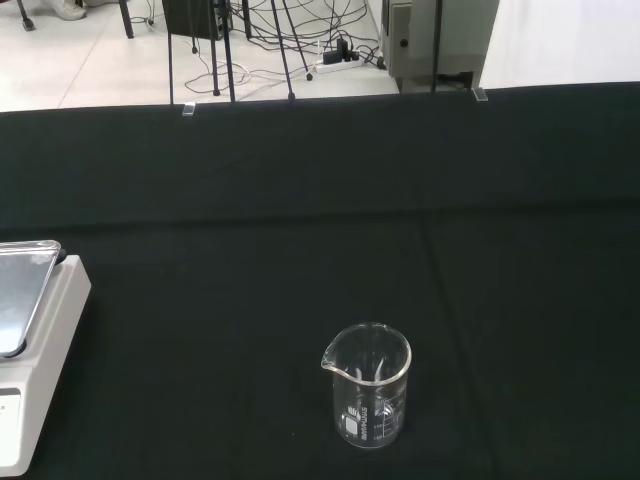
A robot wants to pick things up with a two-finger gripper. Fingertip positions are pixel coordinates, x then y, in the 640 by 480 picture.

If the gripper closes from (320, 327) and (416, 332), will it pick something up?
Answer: No

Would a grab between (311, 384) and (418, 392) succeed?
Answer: Yes

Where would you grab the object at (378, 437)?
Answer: [[313, 368], [418, 375]]

